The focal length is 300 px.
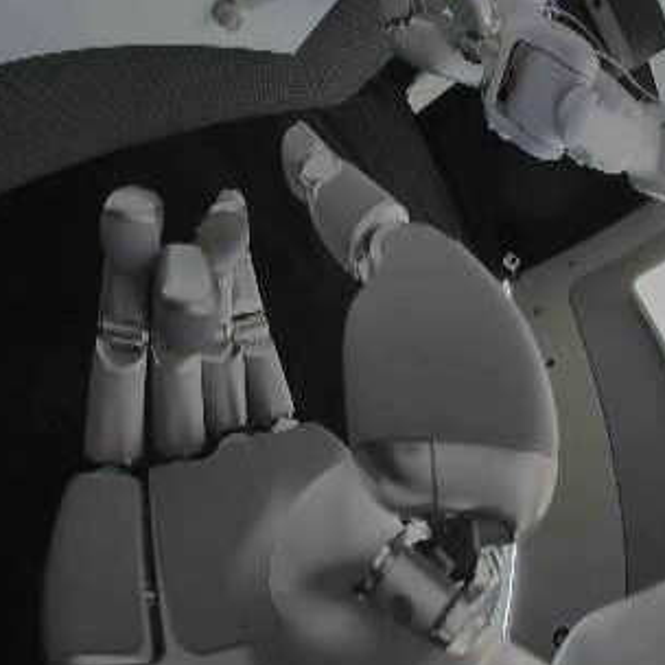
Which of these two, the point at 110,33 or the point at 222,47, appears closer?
the point at 110,33

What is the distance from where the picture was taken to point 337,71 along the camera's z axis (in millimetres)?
460

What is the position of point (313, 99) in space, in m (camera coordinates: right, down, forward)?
(-0.031, -0.375, 0.515)

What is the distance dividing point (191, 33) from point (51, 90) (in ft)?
0.39

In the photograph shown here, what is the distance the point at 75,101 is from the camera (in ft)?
0.44

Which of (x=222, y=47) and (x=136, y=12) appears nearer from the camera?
(x=136, y=12)

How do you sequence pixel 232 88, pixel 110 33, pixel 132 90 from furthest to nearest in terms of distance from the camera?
pixel 232 88, pixel 132 90, pixel 110 33

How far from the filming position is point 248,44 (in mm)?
229

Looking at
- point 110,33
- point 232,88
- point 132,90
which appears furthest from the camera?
point 232,88

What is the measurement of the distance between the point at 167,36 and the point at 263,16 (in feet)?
0.34

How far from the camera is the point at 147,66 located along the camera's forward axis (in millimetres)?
164

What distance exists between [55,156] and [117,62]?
0.09 m

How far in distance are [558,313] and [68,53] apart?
267.0 cm

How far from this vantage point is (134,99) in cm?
18.5

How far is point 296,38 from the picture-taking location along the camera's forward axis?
0.902 feet

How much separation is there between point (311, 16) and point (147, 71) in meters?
0.20

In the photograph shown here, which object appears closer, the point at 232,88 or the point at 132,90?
the point at 132,90

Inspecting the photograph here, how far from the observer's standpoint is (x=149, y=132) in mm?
242

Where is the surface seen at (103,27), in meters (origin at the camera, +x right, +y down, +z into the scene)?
(-0.142, -0.147, 0.103)

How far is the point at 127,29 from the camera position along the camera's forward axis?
0.12m

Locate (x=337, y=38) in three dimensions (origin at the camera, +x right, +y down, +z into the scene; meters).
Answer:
(0.018, -0.344, 0.344)

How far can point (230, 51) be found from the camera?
0.23m

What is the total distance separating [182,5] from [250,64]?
151 mm
